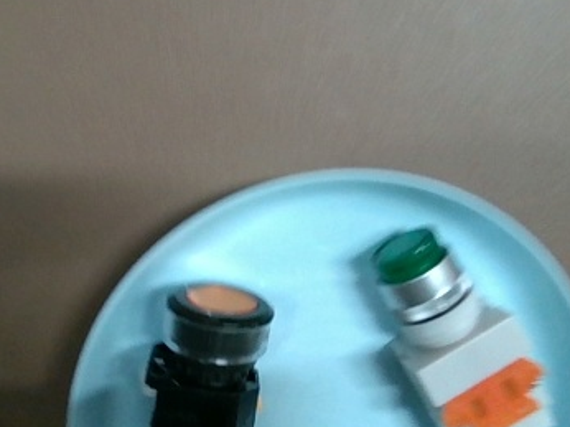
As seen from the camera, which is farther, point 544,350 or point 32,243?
point 544,350

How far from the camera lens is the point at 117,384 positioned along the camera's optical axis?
21.6 centimetres

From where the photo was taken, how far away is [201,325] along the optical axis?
0.626 ft

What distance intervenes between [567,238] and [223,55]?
5.43 inches

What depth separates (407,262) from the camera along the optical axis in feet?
0.671

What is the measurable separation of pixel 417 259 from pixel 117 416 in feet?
0.378

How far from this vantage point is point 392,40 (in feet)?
0.704

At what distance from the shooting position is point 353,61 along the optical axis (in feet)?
0.702

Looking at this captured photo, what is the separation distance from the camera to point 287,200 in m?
0.214

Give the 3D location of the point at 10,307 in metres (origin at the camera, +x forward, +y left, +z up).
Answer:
(0.211, 0.094, -0.032)

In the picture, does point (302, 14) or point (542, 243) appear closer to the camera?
point (302, 14)

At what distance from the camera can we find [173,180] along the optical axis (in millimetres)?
212

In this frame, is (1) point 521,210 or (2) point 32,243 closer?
(2) point 32,243

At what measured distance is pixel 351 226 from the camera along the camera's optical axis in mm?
219

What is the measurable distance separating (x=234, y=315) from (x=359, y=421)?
7.0cm

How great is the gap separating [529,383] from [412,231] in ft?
0.201

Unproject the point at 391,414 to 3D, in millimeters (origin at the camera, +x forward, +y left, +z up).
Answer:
(234, -38, -73)

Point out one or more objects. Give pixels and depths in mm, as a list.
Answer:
- orange switch [208, 393]: 195 mm
- light blue plate [318, 236]: 218 mm
